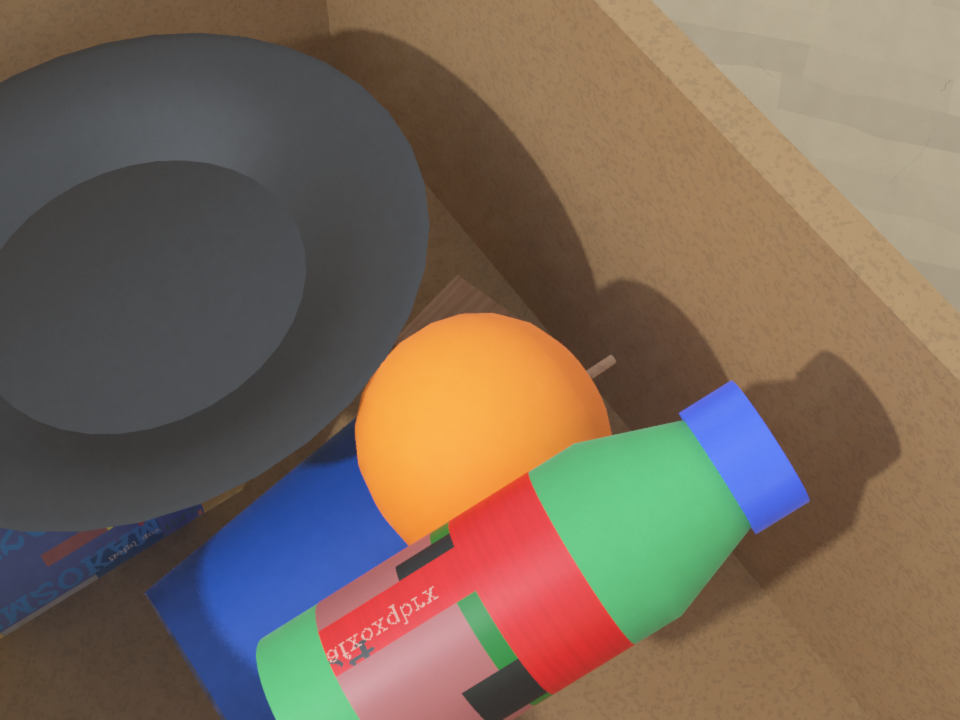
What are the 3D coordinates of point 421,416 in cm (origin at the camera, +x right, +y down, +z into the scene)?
(-1.3, 1.3, 33.1)

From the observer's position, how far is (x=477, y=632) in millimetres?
293

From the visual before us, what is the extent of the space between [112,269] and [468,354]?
0.118 m

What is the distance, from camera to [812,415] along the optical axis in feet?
1.222

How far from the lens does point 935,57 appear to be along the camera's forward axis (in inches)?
22.35

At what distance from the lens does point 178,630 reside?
14.94 inches

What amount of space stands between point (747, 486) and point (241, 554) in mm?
152

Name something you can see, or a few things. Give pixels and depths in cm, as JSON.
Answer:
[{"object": "plate", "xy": [189, 270], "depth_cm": 39.4}]

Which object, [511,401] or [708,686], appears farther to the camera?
[708,686]

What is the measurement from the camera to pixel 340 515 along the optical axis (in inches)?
15.26

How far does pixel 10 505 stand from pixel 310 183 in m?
0.119

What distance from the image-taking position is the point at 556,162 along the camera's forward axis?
1.391 ft

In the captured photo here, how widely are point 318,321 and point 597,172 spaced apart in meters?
0.090

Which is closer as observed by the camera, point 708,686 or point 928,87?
point 708,686

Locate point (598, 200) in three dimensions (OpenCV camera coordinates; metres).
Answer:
(0.033, -0.045, 0.413)

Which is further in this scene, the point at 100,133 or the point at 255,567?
the point at 100,133

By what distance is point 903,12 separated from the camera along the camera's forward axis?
57.8 centimetres

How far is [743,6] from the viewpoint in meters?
0.578
